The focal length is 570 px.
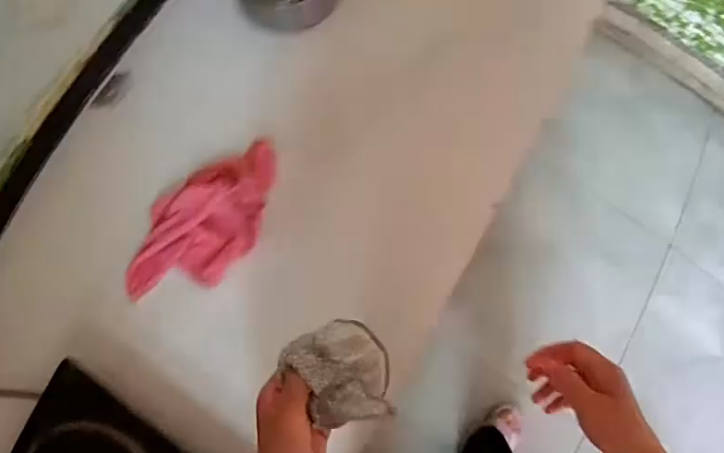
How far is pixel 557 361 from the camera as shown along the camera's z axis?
1.481ft

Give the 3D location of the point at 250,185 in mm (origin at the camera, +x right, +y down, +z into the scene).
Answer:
(-138, -54, 705)

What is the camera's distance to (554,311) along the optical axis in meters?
1.471

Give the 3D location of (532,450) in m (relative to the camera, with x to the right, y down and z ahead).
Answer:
(0.439, 0.554, 1.321)

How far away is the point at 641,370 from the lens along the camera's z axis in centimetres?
143.7

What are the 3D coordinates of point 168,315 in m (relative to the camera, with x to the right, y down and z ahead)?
(-0.237, 0.102, 0.666)

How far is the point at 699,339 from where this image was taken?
1.439 metres

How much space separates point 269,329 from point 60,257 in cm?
30.7

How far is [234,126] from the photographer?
2.396 ft

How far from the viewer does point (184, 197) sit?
699 mm

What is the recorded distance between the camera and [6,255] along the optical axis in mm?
702

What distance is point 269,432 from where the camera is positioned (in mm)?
414

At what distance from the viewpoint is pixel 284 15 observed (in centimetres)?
75.8
